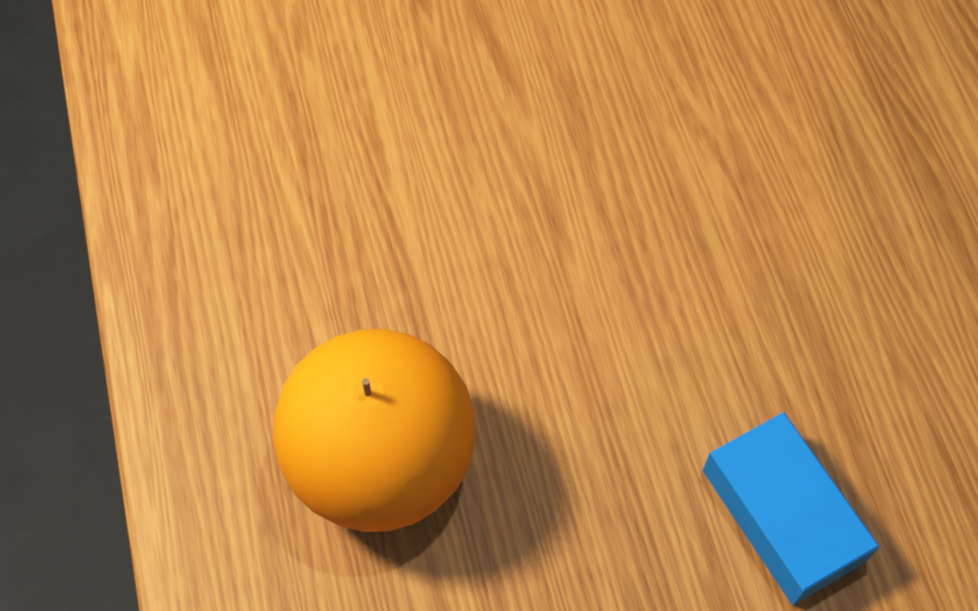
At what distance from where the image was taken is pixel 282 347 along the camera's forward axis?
56.6 centimetres

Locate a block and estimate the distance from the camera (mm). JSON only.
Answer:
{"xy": [789, 508], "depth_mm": 513}

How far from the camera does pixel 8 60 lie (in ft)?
4.73

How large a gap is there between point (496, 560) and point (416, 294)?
119 mm

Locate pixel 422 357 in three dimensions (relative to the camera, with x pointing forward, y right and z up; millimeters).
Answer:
(497, -24, -19)

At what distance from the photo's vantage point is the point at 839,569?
0.50 metres

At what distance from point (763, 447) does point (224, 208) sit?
0.818 ft

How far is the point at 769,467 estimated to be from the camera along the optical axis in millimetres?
520

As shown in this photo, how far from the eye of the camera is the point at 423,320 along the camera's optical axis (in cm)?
57.2

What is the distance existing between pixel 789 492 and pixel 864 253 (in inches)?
4.92

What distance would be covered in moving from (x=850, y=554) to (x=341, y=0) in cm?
34.0

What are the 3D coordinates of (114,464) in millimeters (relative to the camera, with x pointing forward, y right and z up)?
(1241, -337, -143)

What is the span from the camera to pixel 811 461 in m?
0.52

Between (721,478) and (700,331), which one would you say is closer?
(721,478)

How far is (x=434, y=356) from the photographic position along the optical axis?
0.50 m

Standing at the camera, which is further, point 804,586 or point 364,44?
point 364,44

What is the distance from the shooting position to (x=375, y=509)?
0.49 m

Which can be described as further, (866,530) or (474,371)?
(474,371)
